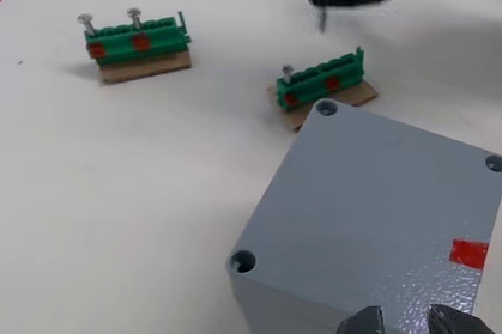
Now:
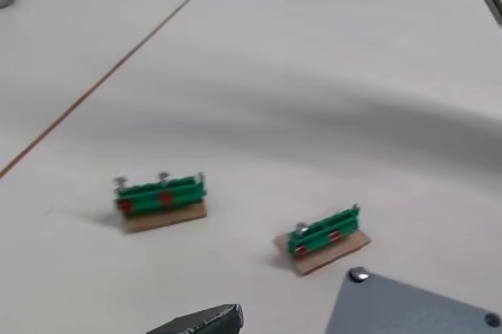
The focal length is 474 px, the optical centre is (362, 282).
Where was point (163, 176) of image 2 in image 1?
[134, 14]
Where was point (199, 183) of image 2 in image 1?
[180, 26]
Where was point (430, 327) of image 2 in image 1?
[412, 169]
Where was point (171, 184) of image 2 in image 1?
[147, 26]
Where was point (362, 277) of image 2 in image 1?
[331, 109]
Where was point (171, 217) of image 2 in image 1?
[150, 67]
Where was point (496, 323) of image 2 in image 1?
[500, 168]
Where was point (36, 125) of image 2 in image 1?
out of view
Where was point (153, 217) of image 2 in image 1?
[130, 66]
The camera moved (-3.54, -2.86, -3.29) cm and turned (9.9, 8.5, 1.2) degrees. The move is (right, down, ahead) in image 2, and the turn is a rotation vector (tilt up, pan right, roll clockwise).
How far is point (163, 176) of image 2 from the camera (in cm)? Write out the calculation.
Match in image 1: (134, 14)
Lens distortion: too large to triangulate
Estimated depth ≈ 25.2 cm
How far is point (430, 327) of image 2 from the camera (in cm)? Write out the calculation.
Match in image 1: (412, 169)
Lens distortion: small
Without the rotation = (412, 169) rotated by (-9.9, -8.5, -1.2) degrees = (339, 253)
Parallax in x = 339 − 430 = -91 px
Pixels from centre = 339 − 362 = -23 px
Depth = (focal length × move right − pixels from centre × move ahead) / parallax = (474 × (-3.54) − (-23) × (-3.29)) / (-91) = (-1677.96 − 75.67) / (-91) = -1753.63 / (-91) = 19.3 cm
